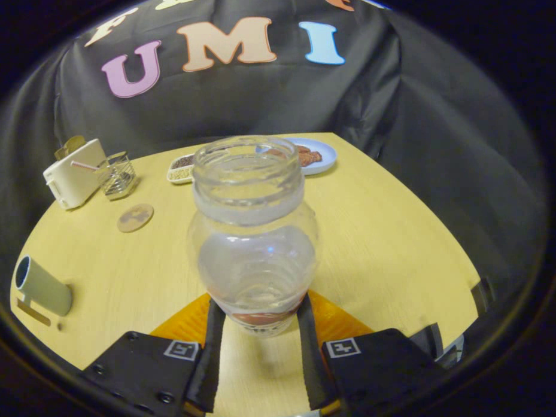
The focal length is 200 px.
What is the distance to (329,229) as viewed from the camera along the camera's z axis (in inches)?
11.49

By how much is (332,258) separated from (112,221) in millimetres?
424

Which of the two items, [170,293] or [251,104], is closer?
[170,293]

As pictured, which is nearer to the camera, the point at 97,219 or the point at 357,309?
the point at 357,309

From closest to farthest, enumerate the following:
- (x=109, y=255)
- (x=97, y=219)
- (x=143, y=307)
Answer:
(x=143, y=307), (x=109, y=255), (x=97, y=219)

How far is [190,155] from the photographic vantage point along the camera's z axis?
18.39 inches

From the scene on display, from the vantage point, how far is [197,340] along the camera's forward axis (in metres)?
0.069

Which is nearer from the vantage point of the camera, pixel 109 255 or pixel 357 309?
pixel 357 309

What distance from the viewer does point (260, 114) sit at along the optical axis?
0.659 meters

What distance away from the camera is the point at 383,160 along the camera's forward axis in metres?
0.810

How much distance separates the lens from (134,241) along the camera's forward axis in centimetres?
26.5

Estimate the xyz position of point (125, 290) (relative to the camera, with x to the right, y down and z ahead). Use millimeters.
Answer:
(-211, 129, 190)

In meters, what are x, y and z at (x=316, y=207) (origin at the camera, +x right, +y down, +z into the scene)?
(0.066, -0.003, 0.330)

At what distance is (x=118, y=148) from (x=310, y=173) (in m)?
0.864

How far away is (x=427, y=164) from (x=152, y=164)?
97.2cm

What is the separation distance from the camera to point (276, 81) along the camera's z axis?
56.9 centimetres

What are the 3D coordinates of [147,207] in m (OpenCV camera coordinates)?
(-0.257, -0.006, 0.328)

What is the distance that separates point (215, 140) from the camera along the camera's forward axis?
71.0 cm

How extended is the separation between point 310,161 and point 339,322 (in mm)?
404

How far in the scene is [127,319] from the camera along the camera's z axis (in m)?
0.154

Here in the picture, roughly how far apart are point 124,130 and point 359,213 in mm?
942

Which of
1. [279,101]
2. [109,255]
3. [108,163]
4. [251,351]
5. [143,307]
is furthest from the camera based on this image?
[279,101]

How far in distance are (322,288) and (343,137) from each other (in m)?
0.717
